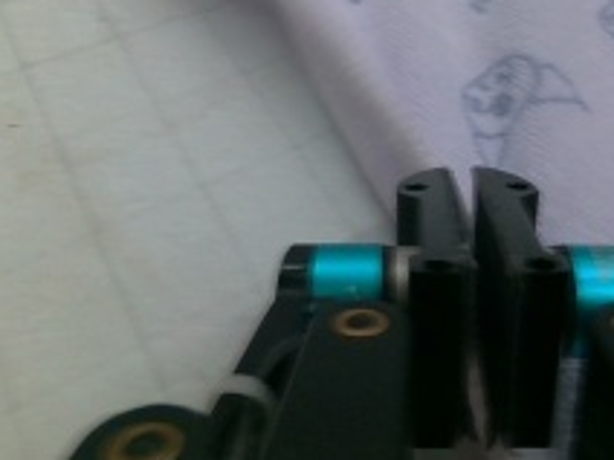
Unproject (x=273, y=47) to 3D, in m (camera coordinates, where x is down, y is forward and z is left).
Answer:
(-0.041, 0.142, 0.007)

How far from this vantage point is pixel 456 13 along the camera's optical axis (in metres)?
0.143

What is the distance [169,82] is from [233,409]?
0.092m

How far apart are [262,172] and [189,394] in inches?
1.73

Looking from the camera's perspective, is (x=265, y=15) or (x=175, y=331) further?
(x=265, y=15)

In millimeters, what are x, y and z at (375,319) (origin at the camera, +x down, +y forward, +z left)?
(10, 72, -8)

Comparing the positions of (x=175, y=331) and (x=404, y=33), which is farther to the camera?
(x=404, y=33)

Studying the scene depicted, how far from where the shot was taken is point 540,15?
145 mm

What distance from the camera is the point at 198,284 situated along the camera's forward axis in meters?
0.112

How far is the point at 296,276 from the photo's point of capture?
8.3 cm

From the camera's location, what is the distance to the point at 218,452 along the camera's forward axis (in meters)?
0.059

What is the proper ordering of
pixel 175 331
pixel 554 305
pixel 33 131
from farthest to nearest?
pixel 33 131 > pixel 175 331 > pixel 554 305

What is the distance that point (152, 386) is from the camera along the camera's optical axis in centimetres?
10.3

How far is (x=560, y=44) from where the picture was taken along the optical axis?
0.452ft

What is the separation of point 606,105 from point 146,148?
0.096 meters

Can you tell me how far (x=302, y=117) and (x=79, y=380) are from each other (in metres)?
0.064

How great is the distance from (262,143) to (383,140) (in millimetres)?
29

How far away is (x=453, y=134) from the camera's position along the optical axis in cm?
11.3

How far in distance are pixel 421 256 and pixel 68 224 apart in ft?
0.231

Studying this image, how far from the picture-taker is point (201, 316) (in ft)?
0.359

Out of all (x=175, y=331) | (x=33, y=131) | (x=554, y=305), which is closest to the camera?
(x=554, y=305)

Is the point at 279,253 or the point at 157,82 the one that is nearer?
the point at 279,253

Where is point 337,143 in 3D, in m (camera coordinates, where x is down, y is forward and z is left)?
(-0.017, 0.121, -0.006)
